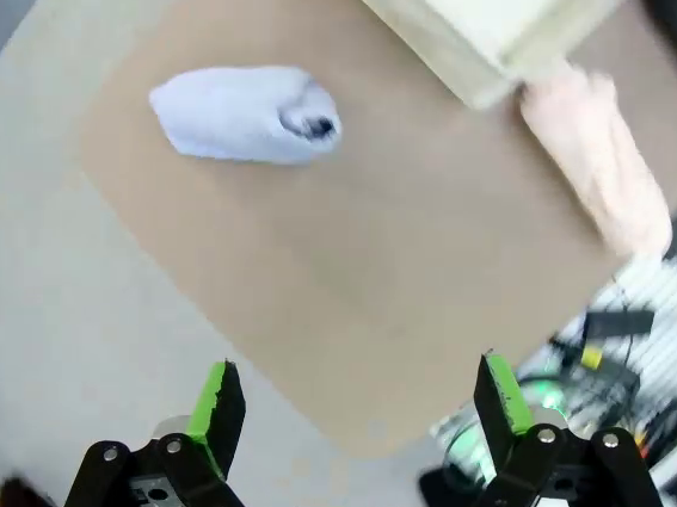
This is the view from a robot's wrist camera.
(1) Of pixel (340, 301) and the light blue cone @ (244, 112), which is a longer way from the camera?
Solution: I think pixel (340, 301).
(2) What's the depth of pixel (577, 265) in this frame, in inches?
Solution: Pixel (577, 265) sits about 18.5 in away.
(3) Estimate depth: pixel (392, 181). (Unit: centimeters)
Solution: Its depth is about 45.9 cm.
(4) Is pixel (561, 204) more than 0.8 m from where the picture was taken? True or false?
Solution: False
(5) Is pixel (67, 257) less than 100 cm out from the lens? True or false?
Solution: False
